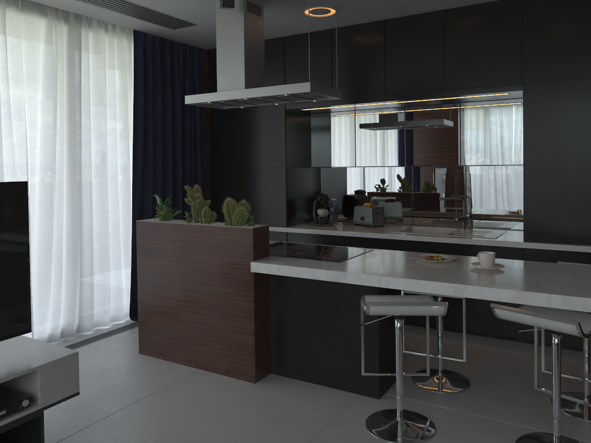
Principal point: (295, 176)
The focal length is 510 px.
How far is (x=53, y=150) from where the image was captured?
3.84 m

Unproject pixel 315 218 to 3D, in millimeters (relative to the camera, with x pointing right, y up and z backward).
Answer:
(197, -412, -4893)

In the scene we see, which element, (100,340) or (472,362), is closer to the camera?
(472,362)

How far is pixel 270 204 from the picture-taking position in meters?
4.89

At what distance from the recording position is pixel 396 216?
494 cm

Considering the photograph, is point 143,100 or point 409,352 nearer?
point 409,352

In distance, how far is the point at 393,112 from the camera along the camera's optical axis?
15.5ft

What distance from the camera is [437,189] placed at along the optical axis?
186 inches

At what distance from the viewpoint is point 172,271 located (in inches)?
137

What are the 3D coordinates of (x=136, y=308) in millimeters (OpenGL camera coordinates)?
(-1418, -1180, -4546)

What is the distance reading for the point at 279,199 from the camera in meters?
4.84

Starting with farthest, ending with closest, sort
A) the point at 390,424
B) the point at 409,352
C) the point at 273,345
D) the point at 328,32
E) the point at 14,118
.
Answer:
1. the point at 328,32
2. the point at 14,118
3. the point at 273,345
4. the point at 409,352
5. the point at 390,424

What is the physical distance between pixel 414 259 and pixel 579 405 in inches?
45.4

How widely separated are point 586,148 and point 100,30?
12.6ft

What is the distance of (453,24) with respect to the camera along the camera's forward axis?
396cm

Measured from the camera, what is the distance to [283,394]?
2.99 metres

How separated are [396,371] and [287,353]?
86cm

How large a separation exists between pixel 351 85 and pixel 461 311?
2064 mm

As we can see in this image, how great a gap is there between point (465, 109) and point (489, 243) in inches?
47.8

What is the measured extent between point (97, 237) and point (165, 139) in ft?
3.65

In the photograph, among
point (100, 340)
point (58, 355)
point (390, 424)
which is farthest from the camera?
point (100, 340)

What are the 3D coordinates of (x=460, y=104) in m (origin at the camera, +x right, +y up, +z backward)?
(1.43, 0.62, -4.41)

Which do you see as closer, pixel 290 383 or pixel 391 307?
pixel 391 307
